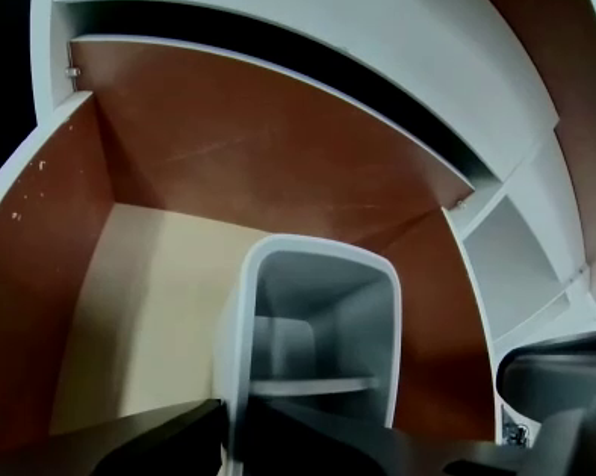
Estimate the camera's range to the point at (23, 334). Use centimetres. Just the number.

4.9

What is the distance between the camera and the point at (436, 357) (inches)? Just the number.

6.5

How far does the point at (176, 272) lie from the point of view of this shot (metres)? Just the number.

0.154

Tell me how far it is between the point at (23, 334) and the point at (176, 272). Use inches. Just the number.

4.3

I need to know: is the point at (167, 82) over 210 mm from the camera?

no

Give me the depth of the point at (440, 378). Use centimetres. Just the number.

15.5

